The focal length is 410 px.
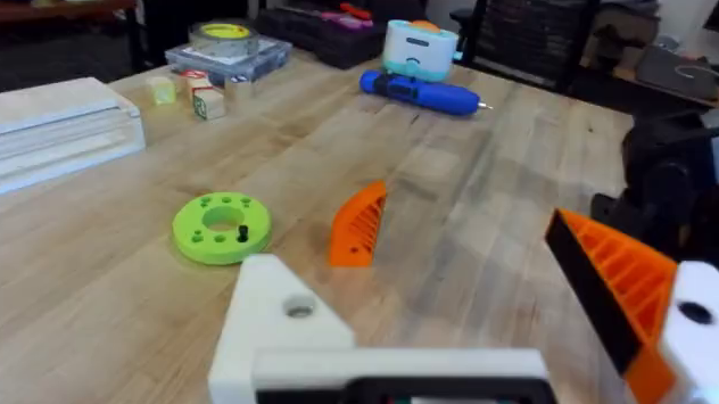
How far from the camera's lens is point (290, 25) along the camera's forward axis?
0.829 meters

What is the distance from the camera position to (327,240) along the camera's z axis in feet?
1.363

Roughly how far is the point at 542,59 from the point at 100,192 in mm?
1745

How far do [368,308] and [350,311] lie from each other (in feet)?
0.051

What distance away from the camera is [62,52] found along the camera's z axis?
9.197 ft

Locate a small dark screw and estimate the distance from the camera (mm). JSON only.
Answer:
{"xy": [241, 233], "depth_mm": 369}

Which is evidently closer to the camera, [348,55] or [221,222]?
[221,222]

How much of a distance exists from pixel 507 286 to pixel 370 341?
15.6cm

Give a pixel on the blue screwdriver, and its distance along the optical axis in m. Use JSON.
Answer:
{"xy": [421, 93], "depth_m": 0.691}

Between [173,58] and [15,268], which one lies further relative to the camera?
[173,58]

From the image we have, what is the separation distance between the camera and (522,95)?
33.24 inches

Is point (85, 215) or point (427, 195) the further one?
point (427, 195)

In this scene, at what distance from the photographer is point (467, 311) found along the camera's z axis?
36.9 cm

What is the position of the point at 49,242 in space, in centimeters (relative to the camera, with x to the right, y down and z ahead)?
(-27.3, 3.6, 36.1)

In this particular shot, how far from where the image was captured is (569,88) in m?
1.674

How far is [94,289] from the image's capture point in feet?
1.080

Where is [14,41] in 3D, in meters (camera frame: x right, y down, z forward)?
(-2.383, -1.107, 2.843)

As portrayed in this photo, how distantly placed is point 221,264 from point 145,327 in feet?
0.257

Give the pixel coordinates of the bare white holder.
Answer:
[279,321]

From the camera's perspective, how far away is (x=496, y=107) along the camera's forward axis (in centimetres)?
76.7
